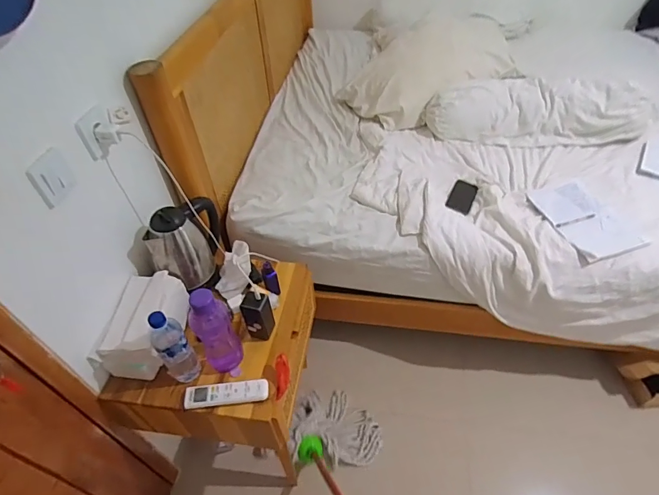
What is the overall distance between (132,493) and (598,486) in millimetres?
1914

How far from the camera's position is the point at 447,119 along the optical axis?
1.56 metres

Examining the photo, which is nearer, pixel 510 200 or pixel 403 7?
pixel 510 200

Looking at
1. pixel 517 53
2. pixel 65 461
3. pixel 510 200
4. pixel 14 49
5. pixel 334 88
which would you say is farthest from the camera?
pixel 517 53

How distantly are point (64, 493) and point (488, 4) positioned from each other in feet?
8.36

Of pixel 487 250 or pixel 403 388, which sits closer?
pixel 487 250

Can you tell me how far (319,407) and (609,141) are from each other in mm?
1413

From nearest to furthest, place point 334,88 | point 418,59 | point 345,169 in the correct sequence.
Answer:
point 345,169 → point 418,59 → point 334,88

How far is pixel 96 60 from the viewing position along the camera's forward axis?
2.812ft

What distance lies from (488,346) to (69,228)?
55.11 inches

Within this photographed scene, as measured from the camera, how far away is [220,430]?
3.336 ft

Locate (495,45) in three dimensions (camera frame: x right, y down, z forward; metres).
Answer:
(0.781, -0.946, 1.958)

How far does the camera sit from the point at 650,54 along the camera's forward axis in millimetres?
1881

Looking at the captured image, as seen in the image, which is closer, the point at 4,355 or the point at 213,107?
the point at 4,355

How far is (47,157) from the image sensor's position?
0.77 meters

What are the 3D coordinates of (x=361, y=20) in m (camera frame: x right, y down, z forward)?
(0.175, -1.242, 2.280)

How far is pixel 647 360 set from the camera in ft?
4.50

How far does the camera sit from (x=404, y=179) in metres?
1.42

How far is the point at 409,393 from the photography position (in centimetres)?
159.7

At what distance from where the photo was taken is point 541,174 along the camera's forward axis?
4.731ft

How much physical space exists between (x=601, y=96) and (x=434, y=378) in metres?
1.17

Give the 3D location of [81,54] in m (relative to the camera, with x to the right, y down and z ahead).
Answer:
(-0.486, -0.377, 0.816)

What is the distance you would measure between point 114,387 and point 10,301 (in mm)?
360
